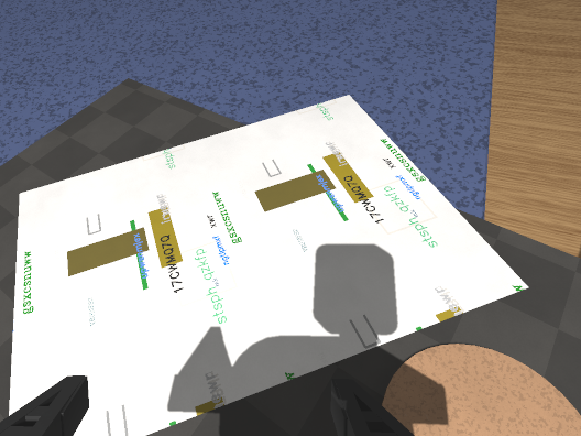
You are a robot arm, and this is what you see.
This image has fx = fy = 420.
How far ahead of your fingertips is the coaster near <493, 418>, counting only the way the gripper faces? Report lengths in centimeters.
8.5 centimeters
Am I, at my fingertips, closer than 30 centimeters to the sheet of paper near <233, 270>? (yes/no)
yes
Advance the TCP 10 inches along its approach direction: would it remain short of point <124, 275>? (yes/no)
no
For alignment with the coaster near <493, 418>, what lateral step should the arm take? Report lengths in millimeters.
126 millimeters to the right
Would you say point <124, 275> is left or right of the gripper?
left
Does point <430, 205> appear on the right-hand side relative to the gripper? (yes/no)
yes
